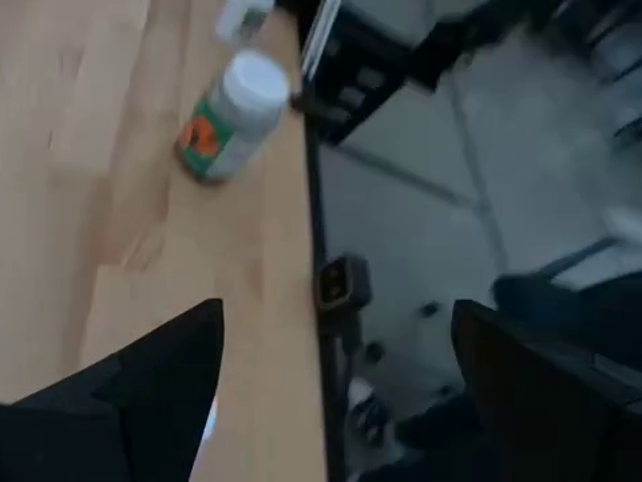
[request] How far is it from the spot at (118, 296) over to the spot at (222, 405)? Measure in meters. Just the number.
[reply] 0.11
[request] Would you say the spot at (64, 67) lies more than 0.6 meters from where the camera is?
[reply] no
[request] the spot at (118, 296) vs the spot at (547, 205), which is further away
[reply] spot at (547, 205)
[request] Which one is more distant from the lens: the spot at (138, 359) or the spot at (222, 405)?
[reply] spot at (222, 405)
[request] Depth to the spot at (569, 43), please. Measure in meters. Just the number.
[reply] 4.29
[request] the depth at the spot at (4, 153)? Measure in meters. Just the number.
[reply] 0.31
